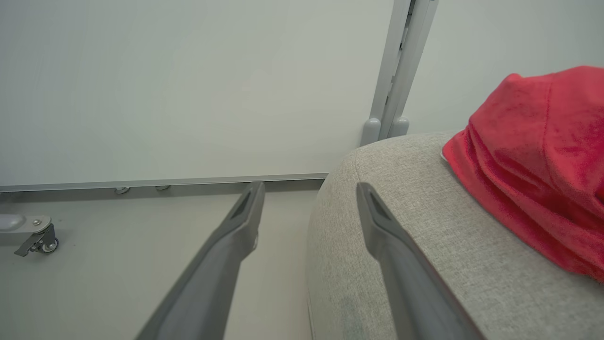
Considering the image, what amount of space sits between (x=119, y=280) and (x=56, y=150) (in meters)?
0.328

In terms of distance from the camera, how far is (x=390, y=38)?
1.429 ft

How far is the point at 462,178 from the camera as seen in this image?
0.181 metres

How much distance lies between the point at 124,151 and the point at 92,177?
0.131 metres

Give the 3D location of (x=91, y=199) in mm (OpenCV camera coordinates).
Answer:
(-588, 85, 628)

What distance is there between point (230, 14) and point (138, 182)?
0.460m

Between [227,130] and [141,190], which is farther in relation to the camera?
[141,190]

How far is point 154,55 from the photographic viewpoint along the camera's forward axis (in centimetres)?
40.8

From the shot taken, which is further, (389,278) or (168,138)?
(168,138)

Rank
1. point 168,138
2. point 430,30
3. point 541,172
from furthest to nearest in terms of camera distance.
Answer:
point 168,138, point 430,30, point 541,172

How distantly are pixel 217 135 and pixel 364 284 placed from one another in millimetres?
453

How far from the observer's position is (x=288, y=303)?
437mm

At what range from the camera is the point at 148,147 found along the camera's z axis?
20.52 inches

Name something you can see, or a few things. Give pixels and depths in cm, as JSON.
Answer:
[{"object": "grey metal post", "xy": [400, 61], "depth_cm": 46.7}, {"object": "pale wall panel", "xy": [189, 85], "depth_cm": 44.8}]

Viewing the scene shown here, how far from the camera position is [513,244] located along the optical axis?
0.140 m

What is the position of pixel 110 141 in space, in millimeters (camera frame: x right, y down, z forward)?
(-424, -62, 502)

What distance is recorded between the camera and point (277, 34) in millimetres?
410

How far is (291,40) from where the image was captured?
0.419 m
